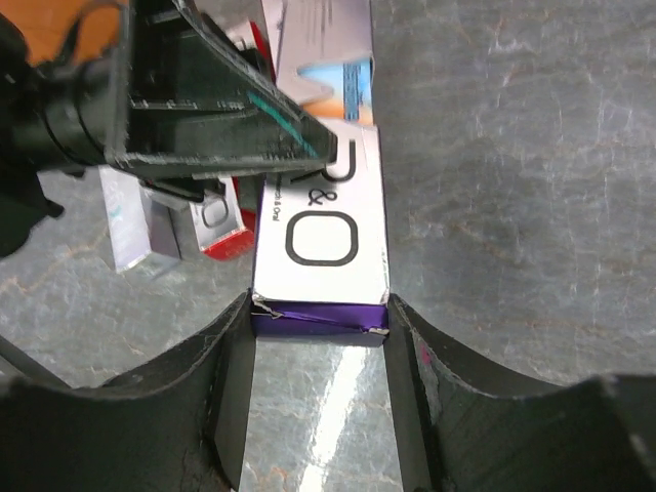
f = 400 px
nearer the camera? the surface at [545, 177] or the surface at [362, 79]
=> the surface at [362, 79]
What's the depth to the surface at [21, 332]?
=> 457 mm
Out of the surface at [381, 96] and the surface at [60, 140], which one is the farther away?
=> the surface at [381, 96]
depth of the surface at [601, 86]
=> 272 mm
Distance of the surface at [99, 88] from the lens?
=> 190 mm
How far is the surface at [21, 332] located from the surface at [601, 86]?
=> 609 mm
